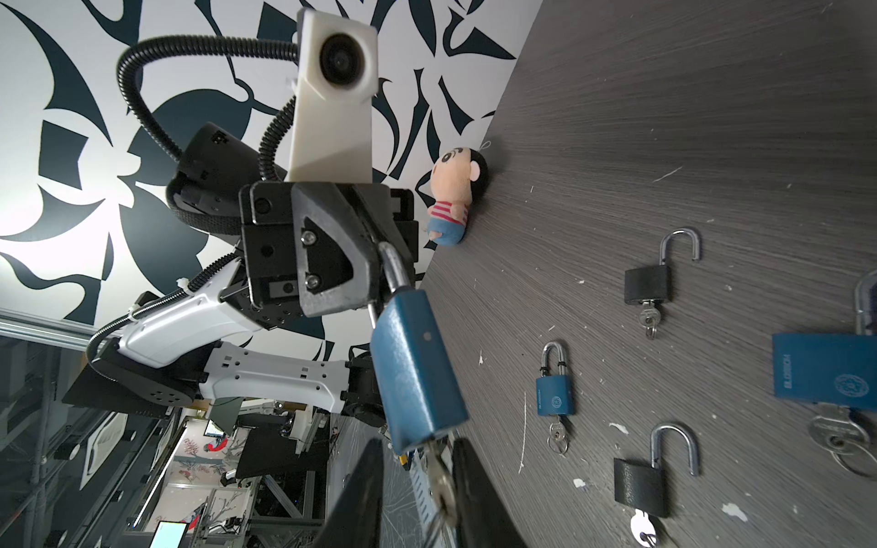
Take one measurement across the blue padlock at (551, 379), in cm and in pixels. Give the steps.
Actual span: about 7.2 cm
Endpoints: (547, 343), (556, 415)
Apparent span = sqrt((556 - 547)^2 + (415 - 343)^2) = 73 px
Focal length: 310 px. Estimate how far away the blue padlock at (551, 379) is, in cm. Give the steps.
Depth = focal length * actual span / apparent span = 310 * 7.2 / 73 = 30.6 cm
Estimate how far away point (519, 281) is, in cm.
42.0
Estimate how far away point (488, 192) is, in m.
0.575
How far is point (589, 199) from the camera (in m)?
0.353
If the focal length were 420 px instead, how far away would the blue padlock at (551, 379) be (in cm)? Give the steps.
Depth = focal length * actual span / apparent span = 420 * 7.2 / 73 = 41.4 cm
